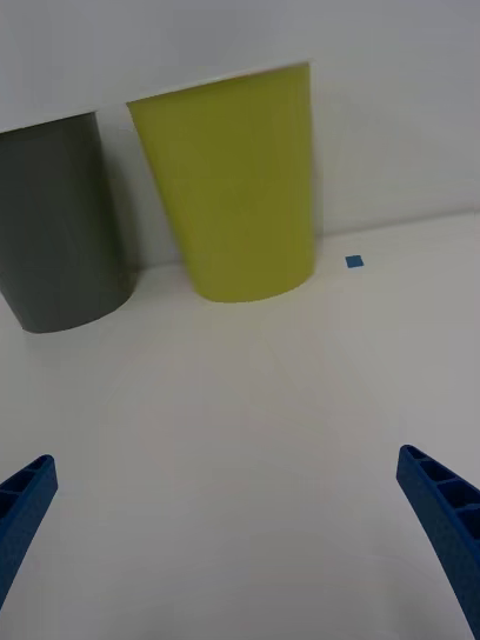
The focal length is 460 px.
Prompt: Can you measure the surface at (401, 211) to the surface at (386, 234)? Answer in cm. Just the number.
Response: 4.7

Prompt: Could you estimate how far the surface at (266, 222) is from the camera? Answer in cm. Just the number.
Response: 48.5

Prompt: Give me the depth of the surface at (401, 211). Answer in cm. Just the number.
Response: 65.2

Prompt: What's the camera's distance to the surface at (38, 597)? Answer in cm. Just the number.
Response: 24.7

Prompt: Please tell me the depth of the surface at (386, 234) as seen from the camera. Answer in cm. Just the number.
Response: 63.6

Prompt: How far is the surface at (242, 273) from me, looking through this camera? Answer in cm. Just the number.
Response: 51.4

Prompt: please estimate depth for the surface at (318, 350)
Answer in cm. Just the number.
Response: 41.4

Prompt: Give an estimate of the distance between the surface at (318, 350) and the surface at (242, 273). Answer in cm. Just the number.
Response: 14.4

